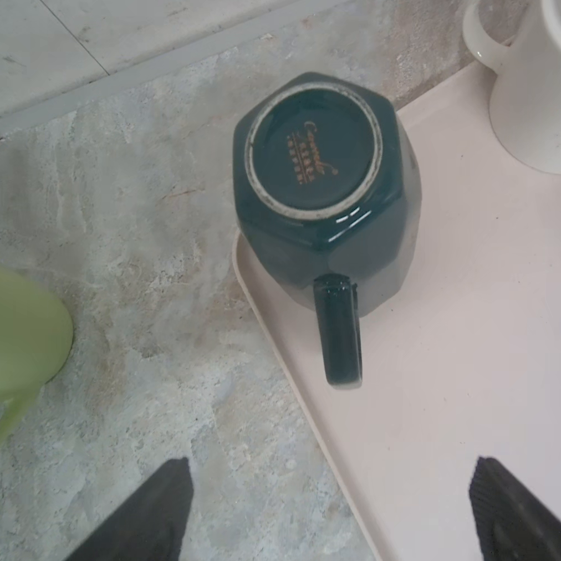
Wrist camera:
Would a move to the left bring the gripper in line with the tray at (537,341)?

No.

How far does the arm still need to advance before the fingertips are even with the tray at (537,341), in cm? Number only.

10.1

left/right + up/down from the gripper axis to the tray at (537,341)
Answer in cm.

11.2 right; 4.3 down

